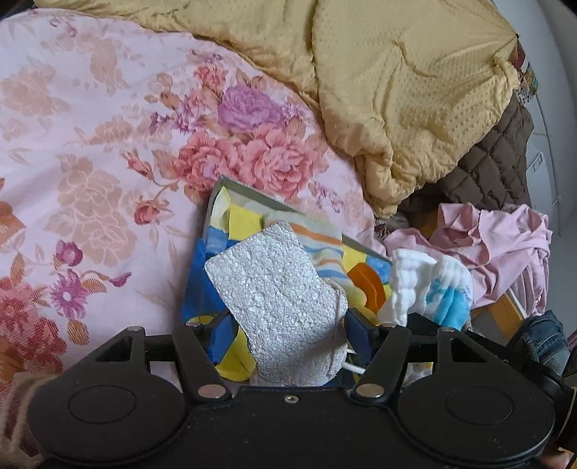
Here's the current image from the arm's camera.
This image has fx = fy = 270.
The distance between the lens and the point at (90, 276) is 14.8 cm.
The range from the camera to the point at (318, 314) is 13.3 cm.
Seen from the camera, the point at (92, 226) lies at a depth of 16.8 cm.
Relative to the camera, the point at (459, 68) sits at a depth of 60.0 cm.
The point at (82, 263) sits 14.7 cm from the camera.
Of the point at (264, 61) and the point at (453, 94), the more distant from the viewpoint is the point at (453, 94).
Between the point at (82, 263) and the point at (90, 276), the distance is 1.2 cm.
